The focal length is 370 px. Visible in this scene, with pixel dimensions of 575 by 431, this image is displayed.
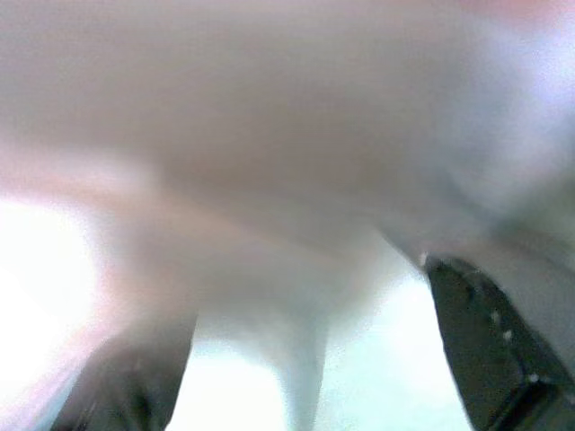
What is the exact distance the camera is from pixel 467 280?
0.085 meters

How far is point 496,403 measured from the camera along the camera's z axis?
2.71 inches

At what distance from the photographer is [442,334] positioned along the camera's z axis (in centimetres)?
9.1

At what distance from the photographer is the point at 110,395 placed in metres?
0.072

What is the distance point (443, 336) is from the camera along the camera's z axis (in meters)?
0.091

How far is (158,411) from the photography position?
0.077 meters

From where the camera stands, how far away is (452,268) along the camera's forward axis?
96mm

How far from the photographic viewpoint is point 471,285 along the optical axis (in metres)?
0.082

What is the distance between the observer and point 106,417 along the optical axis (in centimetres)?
6.9

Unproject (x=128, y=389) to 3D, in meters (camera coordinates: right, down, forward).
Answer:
(-0.034, 0.037, 0.076)
